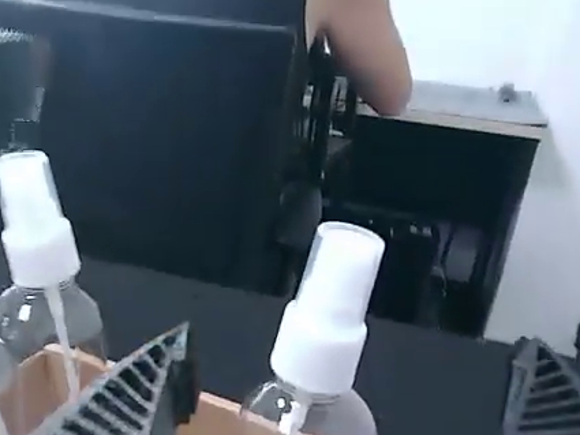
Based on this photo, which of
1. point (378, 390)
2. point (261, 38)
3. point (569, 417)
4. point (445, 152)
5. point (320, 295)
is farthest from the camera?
point (445, 152)

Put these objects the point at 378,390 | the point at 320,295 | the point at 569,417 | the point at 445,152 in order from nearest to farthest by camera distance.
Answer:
1. the point at 569,417
2. the point at 320,295
3. the point at 378,390
4. the point at 445,152

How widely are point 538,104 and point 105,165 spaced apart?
1.130m

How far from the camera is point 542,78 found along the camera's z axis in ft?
4.770

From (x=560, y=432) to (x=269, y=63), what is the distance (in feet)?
1.848

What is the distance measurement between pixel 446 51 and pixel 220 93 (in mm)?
1022

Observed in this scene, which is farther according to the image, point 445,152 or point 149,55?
point 445,152

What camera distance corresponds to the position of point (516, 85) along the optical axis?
147.1 centimetres

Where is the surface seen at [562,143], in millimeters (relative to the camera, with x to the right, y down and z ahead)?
(608, -164, 1433)

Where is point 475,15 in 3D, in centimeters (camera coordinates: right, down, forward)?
(42.4, -46.3, 147.0)

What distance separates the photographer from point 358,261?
16.8 cm

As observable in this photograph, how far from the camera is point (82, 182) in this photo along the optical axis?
2.228 feet

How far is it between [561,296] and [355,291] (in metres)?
1.500

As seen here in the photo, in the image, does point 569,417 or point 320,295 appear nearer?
point 569,417

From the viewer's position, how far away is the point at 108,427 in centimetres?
9.5

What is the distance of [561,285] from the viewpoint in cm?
151.4

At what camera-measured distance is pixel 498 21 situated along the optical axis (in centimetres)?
145.2

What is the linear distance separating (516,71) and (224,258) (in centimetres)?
102.4

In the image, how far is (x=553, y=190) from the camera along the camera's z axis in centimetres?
146.2

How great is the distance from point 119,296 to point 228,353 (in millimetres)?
91

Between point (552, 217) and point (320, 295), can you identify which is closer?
point (320, 295)

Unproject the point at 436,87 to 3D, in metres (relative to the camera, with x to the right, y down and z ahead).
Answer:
(0.349, -0.310, 1.522)

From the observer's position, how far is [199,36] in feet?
1.982
